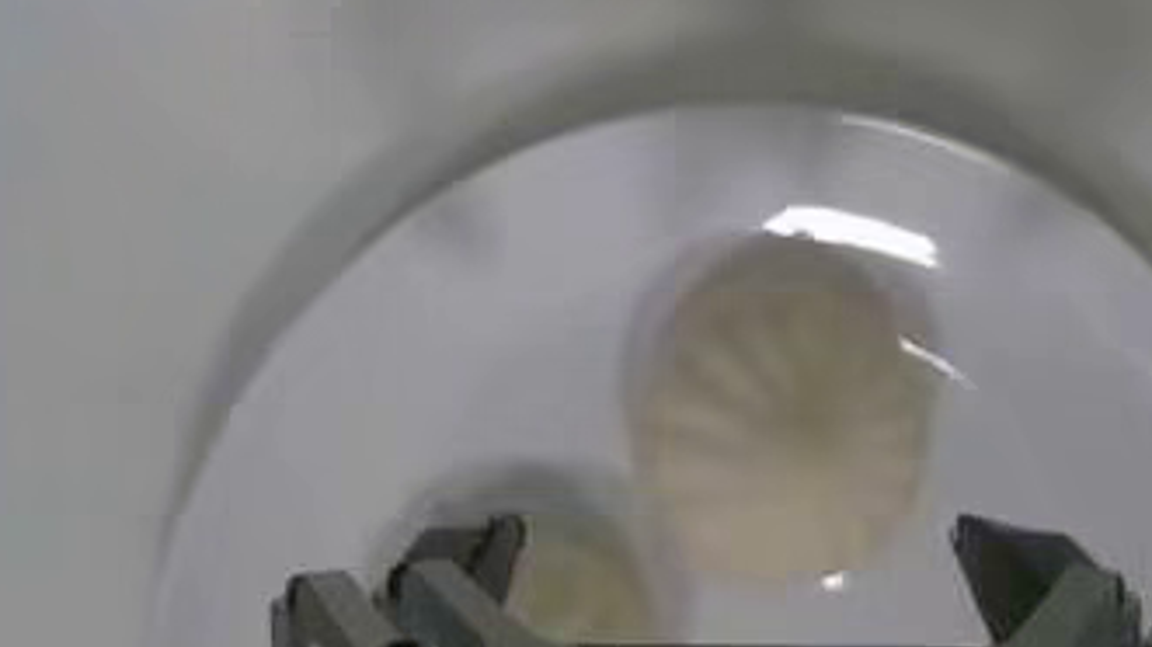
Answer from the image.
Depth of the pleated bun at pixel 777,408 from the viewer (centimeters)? 31.3 cm
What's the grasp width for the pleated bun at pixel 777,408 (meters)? 0.083 m
